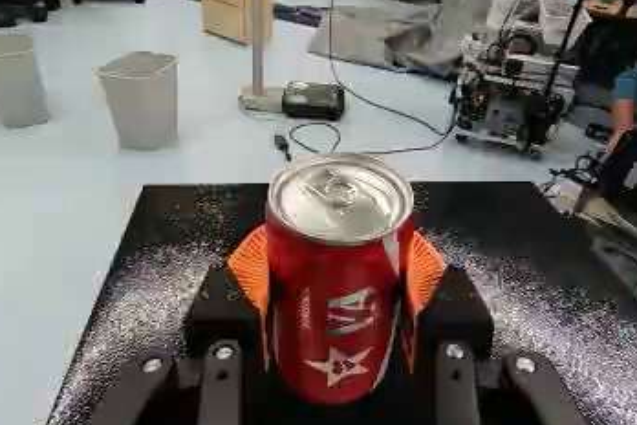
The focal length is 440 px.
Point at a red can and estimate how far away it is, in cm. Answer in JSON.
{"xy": [339, 222], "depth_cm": 18.0}
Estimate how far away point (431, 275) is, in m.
0.164
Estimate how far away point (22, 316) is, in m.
1.236
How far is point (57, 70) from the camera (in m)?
2.741
